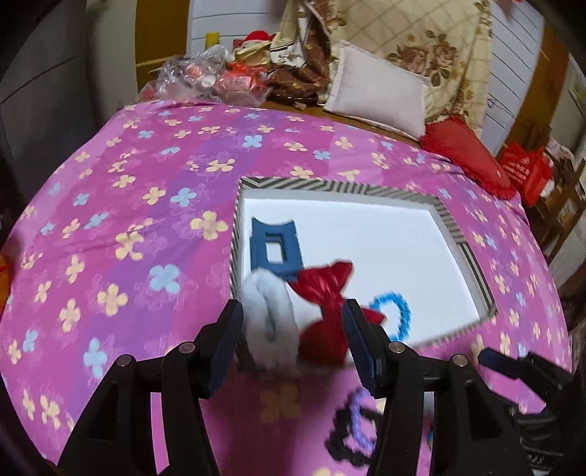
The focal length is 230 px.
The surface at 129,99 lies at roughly 86.5 centimeters from the camera.
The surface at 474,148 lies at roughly 55.5 centimeters from the camera.
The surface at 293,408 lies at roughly 15.9 centimeters from the camera.
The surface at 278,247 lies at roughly 25.7 centimeters from the camera.
